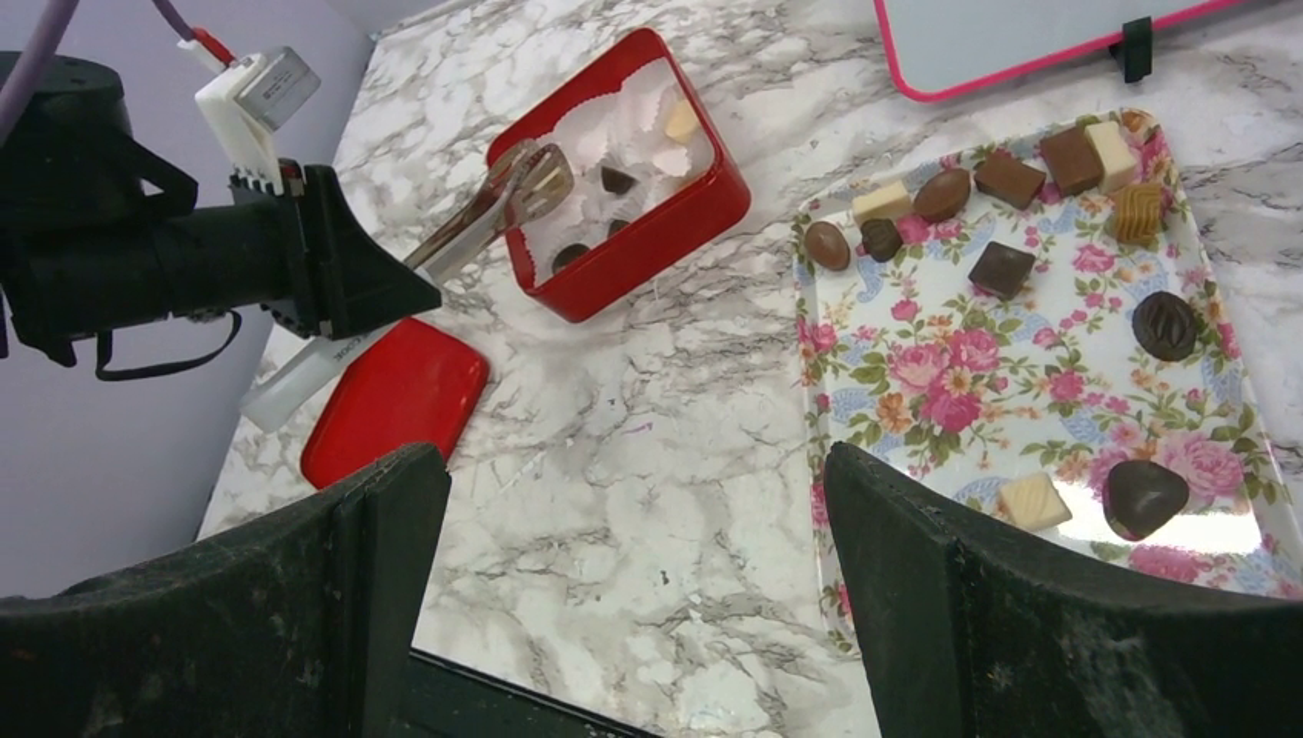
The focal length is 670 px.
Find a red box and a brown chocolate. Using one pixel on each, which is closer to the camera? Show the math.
Red box: at (698, 214), depth: about 48.4 cm
Brown chocolate: at (1007, 180), depth: about 39.4 cm
Depths: 39.4 < 48.4
Closer to the camera: brown chocolate
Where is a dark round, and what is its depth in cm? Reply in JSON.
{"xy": [1165, 322], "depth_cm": 33.1}
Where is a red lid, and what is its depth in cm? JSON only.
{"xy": [409, 391], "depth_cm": 61.9}
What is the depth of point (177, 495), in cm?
75.7
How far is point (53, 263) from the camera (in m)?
0.301
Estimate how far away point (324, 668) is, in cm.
9.6
